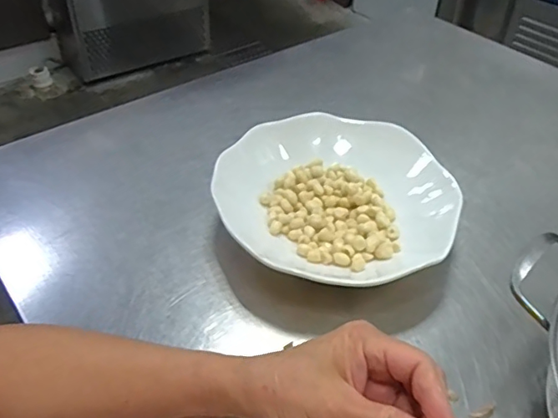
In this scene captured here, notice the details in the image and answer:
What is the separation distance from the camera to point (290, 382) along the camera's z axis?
0.294m

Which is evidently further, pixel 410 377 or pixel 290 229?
pixel 290 229

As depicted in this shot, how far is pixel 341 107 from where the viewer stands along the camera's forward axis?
2.219ft

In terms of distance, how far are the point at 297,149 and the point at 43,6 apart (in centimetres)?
179.6

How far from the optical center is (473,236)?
1.666 ft

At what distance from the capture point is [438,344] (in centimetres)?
42.2

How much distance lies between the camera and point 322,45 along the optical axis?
2.636ft

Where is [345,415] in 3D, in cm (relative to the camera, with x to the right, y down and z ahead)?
(3.6, 11.2, 28.2)

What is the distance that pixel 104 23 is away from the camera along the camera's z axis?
2.063m

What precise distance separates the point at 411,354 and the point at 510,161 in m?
0.390

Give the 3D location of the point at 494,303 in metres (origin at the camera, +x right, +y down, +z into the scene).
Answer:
(0.190, 0.083, 0.455)

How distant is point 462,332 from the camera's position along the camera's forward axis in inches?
16.91

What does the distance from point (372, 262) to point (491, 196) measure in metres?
0.188

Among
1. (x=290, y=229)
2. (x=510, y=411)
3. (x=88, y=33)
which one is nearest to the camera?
(x=510, y=411)

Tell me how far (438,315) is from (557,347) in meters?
0.114

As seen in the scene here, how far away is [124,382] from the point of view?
326 mm

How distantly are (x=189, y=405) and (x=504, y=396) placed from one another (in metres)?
0.231

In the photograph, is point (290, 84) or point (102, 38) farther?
point (102, 38)

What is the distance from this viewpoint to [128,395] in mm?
324

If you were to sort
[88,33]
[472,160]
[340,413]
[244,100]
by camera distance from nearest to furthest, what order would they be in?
[340,413] → [472,160] → [244,100] → [88,33]

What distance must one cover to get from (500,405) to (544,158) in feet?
1.110

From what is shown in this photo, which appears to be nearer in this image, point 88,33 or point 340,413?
point 340,413

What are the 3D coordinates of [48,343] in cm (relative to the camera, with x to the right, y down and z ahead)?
(-15.8, 9.2, 35.5)
